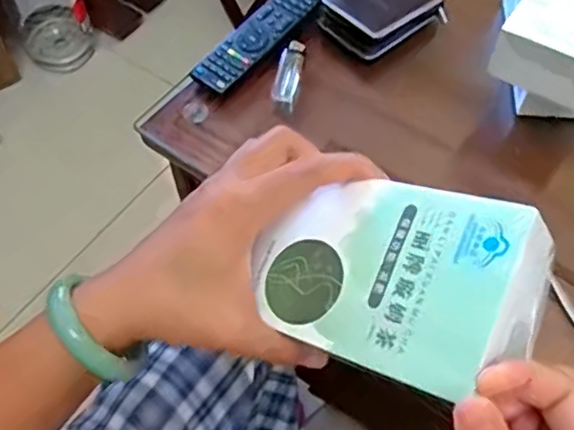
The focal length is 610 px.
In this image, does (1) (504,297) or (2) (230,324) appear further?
(2) (230,324)

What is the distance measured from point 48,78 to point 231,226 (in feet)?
4.394

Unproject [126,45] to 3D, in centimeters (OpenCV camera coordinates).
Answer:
(-39.7, -41.9, 150.6)

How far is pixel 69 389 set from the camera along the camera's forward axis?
0.348 metres

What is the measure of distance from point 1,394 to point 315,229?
0.654 ft

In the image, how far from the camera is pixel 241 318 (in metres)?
0.297

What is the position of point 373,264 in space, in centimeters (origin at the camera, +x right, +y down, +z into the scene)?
(4.1, 2.4, 29.5)

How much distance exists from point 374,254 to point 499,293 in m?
0.060

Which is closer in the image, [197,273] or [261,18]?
[197,273]

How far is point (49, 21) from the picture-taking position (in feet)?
4.625

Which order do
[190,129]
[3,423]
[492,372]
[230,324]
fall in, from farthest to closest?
1. [190,129]
2. [3,423]
3. [230,324]
4. [492,372]

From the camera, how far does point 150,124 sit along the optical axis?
588 millimetres

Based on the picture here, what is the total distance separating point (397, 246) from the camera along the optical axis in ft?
0.960

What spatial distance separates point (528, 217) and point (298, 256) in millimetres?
114

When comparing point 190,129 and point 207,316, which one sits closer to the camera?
point 207,316

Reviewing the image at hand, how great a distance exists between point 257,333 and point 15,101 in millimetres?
1374

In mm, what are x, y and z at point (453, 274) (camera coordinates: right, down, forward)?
(74, 27, 273)

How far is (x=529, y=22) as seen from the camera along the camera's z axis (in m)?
0.493

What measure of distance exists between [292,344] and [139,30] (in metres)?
1.361

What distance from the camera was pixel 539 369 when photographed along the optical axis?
0.254m

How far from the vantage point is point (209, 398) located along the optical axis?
54.3 centimetres

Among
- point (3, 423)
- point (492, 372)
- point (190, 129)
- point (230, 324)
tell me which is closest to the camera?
point (492, 372)

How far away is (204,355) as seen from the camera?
55.4 cm
